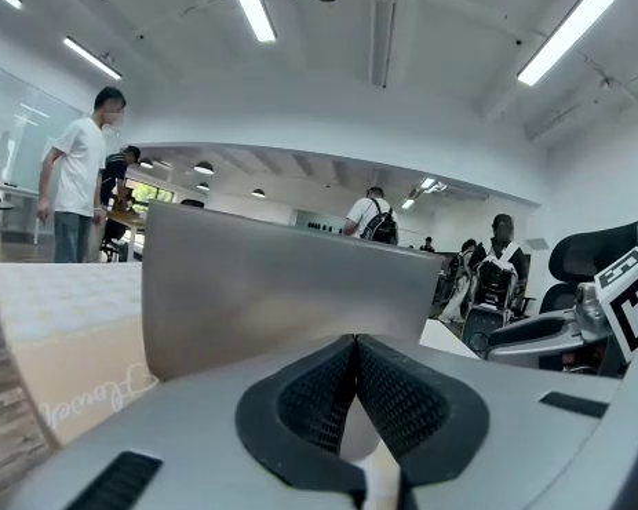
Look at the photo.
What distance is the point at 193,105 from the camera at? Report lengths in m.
3.324 meters from the camera.
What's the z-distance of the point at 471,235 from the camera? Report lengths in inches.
The depth is 168.5 inches.
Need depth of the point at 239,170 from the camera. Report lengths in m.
About 5.526 meters.
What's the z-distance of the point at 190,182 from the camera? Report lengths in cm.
Estimated at 569.3 centimeters.
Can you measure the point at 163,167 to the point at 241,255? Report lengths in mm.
Looks like 7701 millimeters.
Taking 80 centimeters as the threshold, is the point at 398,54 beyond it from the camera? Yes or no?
yes
